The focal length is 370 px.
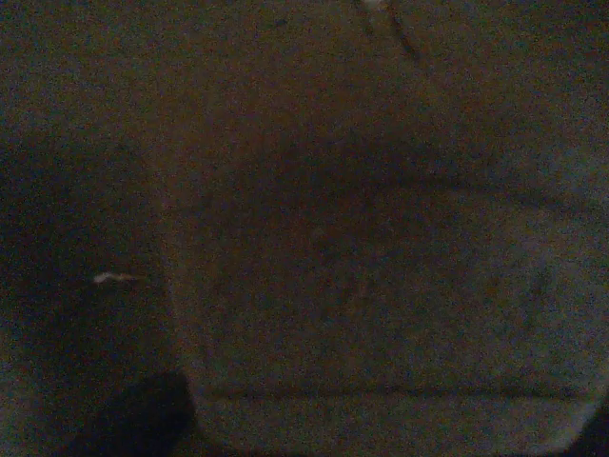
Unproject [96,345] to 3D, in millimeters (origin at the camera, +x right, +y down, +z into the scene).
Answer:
(-46, 26, 85)

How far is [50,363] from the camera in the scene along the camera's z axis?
0.086 m

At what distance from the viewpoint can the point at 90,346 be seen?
8.5 cm

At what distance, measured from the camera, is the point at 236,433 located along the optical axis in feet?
0.195

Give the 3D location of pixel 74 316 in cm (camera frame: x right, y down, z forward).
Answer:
(-4.9, 1.9, 8.1)

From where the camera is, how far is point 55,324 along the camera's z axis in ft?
0.266

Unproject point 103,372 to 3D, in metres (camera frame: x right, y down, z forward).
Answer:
(-0.047, 0.034, 0.089)

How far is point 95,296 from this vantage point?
78 millimetres

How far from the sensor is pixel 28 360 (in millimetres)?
86

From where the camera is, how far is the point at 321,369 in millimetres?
69

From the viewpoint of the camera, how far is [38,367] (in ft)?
0.285

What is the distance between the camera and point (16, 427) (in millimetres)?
96
